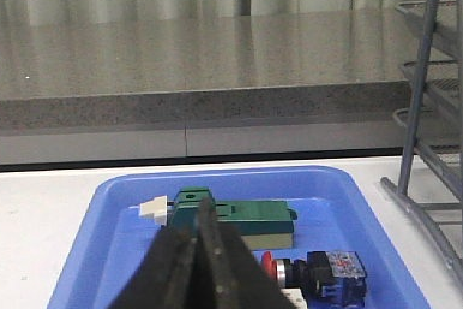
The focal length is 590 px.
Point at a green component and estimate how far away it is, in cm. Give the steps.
Pixel: (263, 221)
Edge pixels: (172, 208), (293, 228)
Size in pixels = sqrt((293 - 172)^2 + (228 - 208)^2) = 123 px
Actual size ≈ 10.8 cm
Distance = focal length * actual size / size in pixels = 590 * 10.8 / 123 = 51.8 cm
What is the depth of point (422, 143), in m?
0.554
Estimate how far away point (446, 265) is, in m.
0.496
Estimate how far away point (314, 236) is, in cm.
54.6
